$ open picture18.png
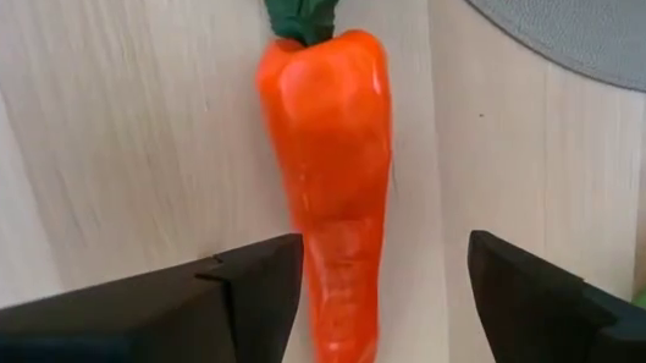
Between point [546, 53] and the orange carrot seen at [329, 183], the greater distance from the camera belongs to point [546, 53].
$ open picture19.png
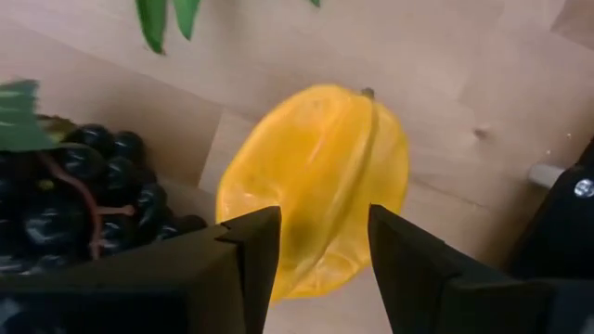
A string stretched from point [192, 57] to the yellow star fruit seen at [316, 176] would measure 0.089 m.
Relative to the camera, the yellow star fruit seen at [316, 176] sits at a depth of 0.111 m.
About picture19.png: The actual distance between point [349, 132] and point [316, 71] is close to 0.053 m.
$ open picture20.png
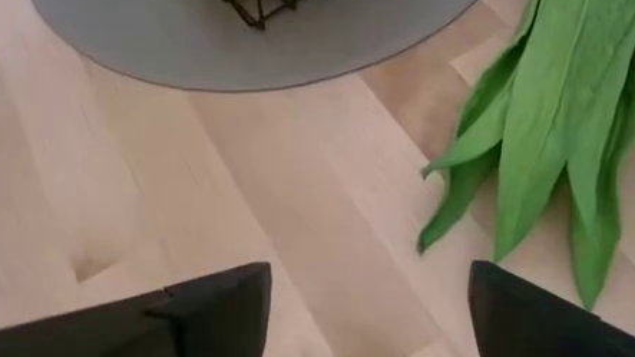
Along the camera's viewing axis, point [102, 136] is 0.274 m out.
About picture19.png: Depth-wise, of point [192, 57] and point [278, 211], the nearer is point [278, 211].
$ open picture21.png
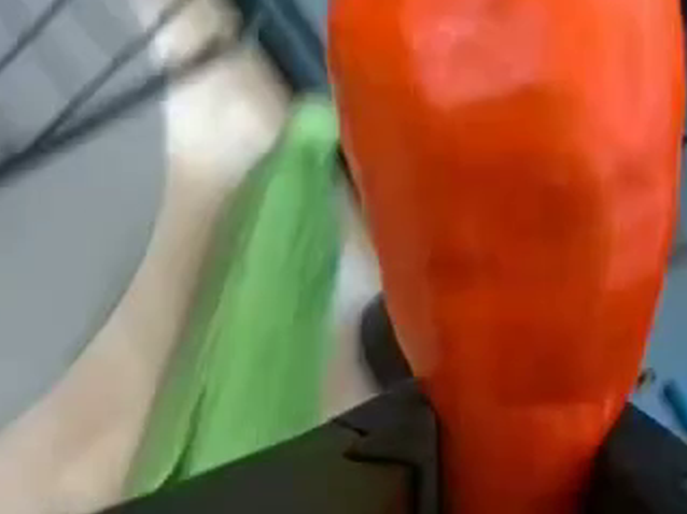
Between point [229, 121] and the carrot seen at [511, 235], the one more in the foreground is the carrot seen at [511, 235].
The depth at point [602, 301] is 0.071 m.
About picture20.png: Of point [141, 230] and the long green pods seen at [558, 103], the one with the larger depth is point [141, 230].
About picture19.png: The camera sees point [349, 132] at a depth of 0.111 m.
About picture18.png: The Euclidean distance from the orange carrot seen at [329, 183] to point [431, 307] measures 0.079 m.
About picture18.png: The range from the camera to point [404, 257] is 0.154 m.
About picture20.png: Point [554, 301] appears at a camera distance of 0.077 m.
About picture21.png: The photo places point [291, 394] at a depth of 0.294 m.
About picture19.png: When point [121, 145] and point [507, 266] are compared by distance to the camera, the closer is point [121, 145].
